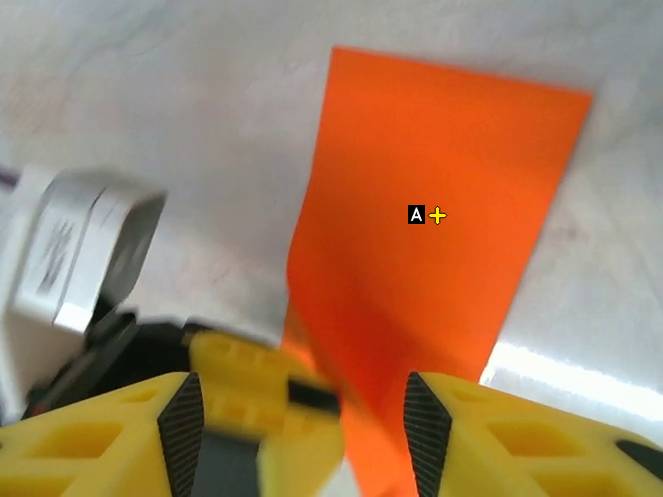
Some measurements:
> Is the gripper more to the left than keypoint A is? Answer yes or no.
yes
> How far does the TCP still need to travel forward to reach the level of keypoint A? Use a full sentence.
The fingertips would draw even with keypoint A after a forward move of 3.2 inches.
